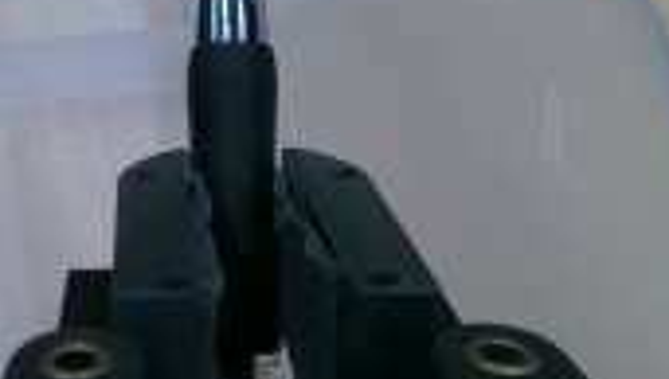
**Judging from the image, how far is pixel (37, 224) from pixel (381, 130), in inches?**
roughly 2.9 in

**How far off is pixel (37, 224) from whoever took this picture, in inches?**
roughly 6.3 in

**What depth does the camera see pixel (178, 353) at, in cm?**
roughly 7.6 cm

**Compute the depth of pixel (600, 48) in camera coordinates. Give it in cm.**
roughly 20.1 cm

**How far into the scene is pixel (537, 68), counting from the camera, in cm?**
roughly 19.5 cm

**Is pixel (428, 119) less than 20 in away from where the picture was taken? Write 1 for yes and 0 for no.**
1

